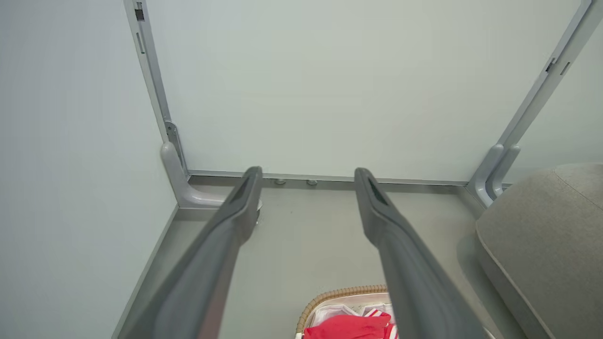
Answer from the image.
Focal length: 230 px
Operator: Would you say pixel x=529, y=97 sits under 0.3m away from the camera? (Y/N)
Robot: N
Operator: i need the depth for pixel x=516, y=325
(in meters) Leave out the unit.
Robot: 0.492
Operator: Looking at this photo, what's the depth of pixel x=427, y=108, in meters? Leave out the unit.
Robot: 0.621
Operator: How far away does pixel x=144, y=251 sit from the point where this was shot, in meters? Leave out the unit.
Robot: 0.439
